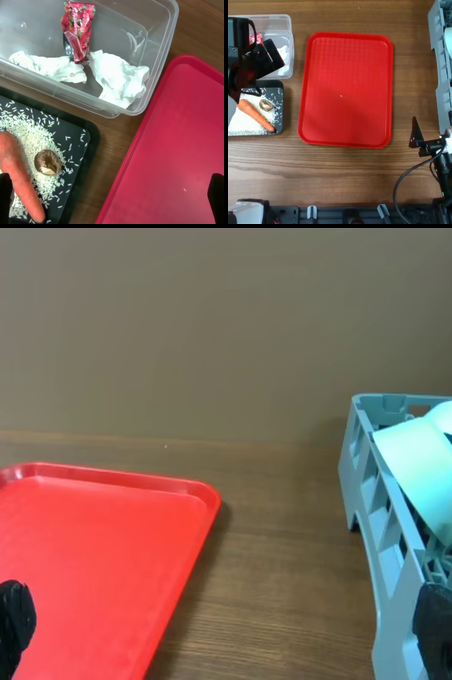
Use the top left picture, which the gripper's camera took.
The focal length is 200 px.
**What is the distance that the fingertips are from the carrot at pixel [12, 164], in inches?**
9.2 inches

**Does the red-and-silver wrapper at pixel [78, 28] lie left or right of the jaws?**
Left

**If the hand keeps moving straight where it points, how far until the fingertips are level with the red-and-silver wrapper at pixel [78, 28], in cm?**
30.0 centimeters

